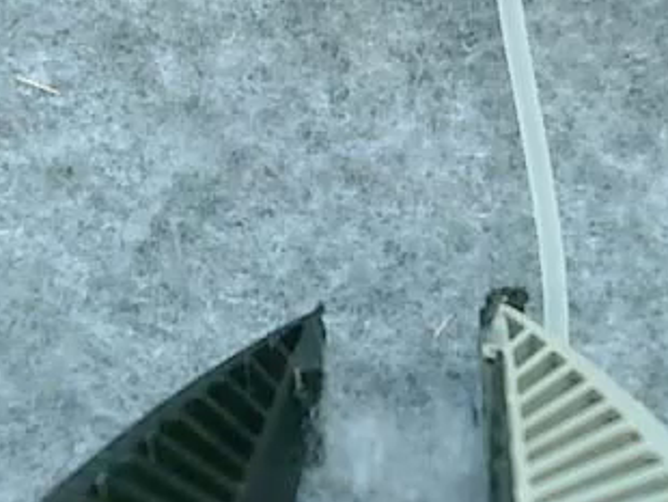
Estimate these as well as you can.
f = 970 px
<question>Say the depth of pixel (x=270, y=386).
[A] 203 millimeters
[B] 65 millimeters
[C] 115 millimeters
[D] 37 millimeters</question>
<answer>C</answer>
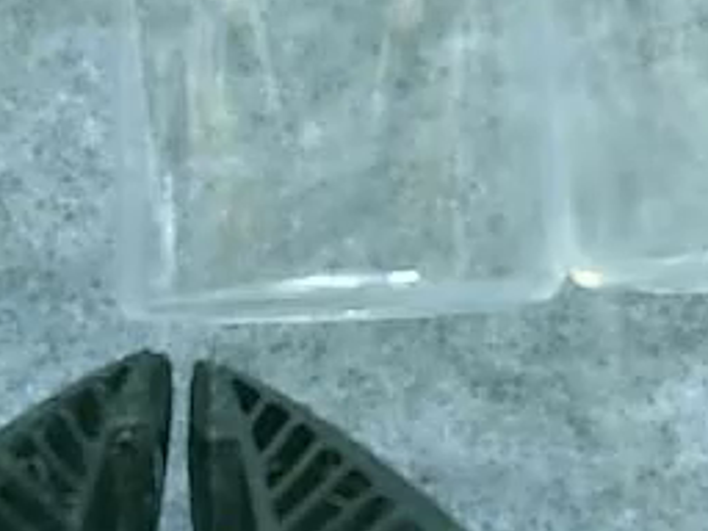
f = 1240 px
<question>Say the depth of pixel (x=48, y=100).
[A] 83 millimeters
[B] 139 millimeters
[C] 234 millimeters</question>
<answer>B</answer>
